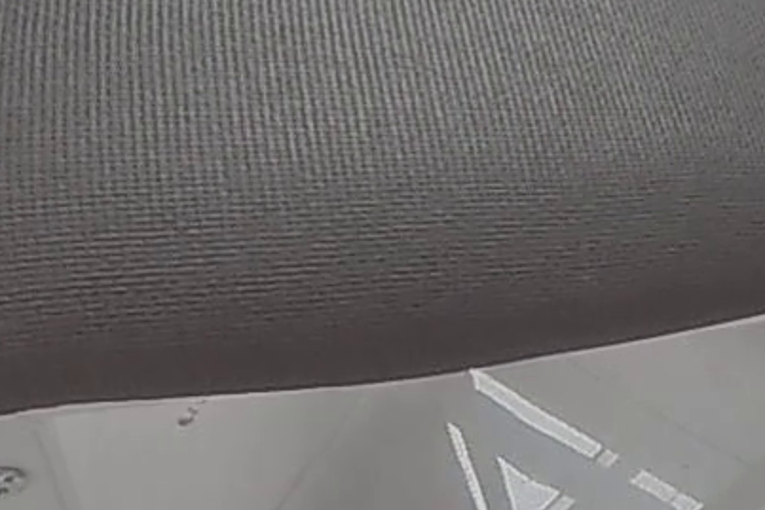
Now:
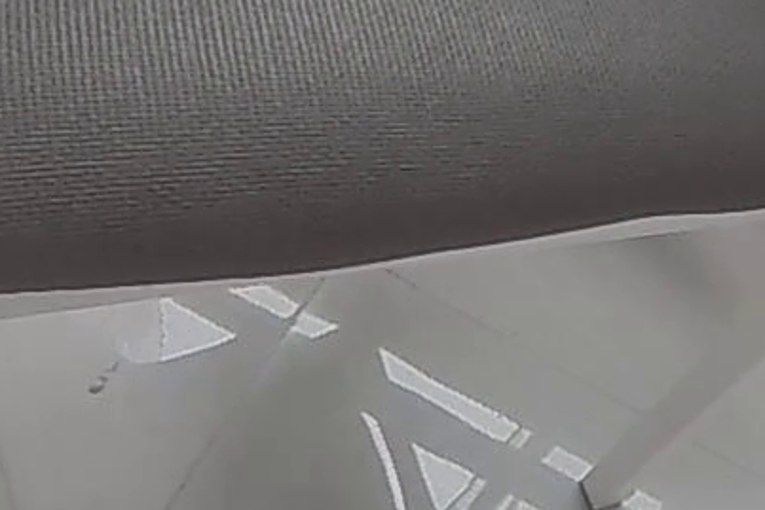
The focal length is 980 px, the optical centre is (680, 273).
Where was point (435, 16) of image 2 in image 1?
[549, 95]
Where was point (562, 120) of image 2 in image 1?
[687, 214]
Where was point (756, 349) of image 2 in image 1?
out of view
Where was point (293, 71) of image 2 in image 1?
[392, 161]
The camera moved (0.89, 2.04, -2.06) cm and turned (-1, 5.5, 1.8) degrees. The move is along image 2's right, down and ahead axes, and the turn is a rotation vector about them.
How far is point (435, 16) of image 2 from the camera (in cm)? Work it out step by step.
In image 1: (549, 95)
Lens distortion: too large to triangulate
Depth: about 22.4 cm
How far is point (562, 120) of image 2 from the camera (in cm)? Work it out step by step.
In image 1: (687, 214)
Lens distortion: small
With the camera's turn undone = (687, 214) rotated by (1, -5.5, -1.8) degrees = (591, 198)
Shift in y = 198 - 120 = 78 px
Pixels from centre = 198 - 273 = -75 px
Depth = (focal length * move down - pixels from centre * move ahead) / shift = (980 * 2.04 - (-75) * (-2.06)) / 78 = (1999.2 - 154.5) / 78 = 1844.7 / 78 = 23.7 cm
